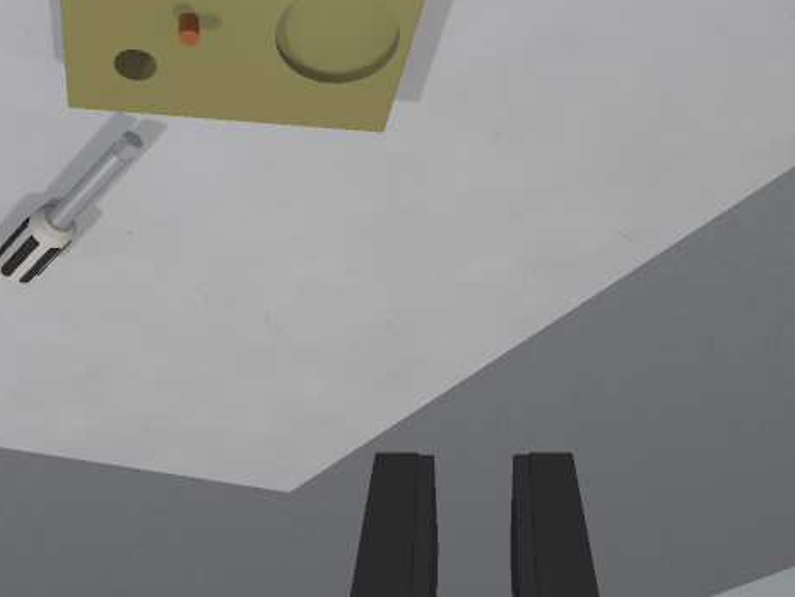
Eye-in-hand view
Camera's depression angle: 32°
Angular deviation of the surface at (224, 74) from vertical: 90°
